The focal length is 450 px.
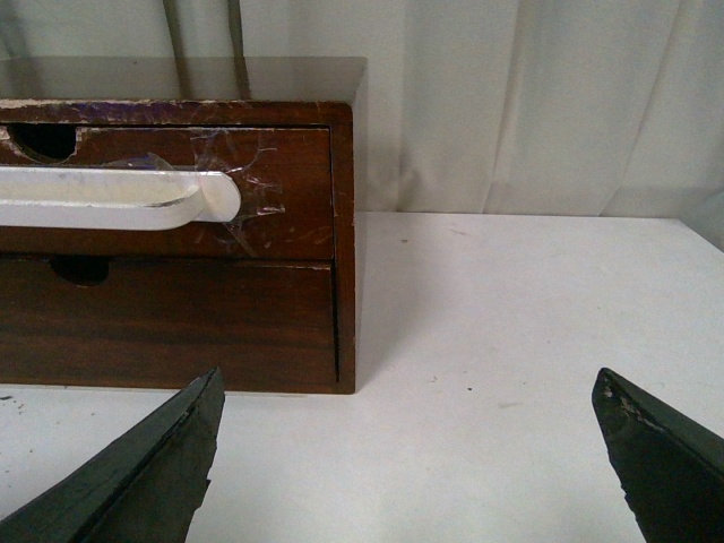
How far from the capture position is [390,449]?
305mm

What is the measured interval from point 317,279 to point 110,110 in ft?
0.48

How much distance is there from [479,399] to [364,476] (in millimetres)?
111

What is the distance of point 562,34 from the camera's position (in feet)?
1.64

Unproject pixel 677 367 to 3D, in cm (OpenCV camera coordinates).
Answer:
(26.9, 7.7, 38.2)

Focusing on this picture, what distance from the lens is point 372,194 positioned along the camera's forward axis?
2.068 feet

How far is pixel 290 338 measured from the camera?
307 millimetres

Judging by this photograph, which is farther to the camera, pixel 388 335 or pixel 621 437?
pixel 388 335

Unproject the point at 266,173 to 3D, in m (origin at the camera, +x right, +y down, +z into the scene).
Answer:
(-0.053, -0.057, 0.249)

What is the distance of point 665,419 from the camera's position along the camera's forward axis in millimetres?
81

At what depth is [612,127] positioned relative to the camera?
0.56m

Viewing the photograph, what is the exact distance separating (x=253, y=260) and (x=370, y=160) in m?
0.36

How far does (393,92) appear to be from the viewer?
54.7 centimetres

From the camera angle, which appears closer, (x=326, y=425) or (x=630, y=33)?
(x=326, y=425)

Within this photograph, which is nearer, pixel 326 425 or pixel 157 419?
pixel 157 419

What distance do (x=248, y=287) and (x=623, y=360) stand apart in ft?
1.06

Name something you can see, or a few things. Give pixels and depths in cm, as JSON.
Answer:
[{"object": "pale curtain", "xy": [532, 102], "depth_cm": 54.3}]

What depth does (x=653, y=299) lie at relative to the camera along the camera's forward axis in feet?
1.54
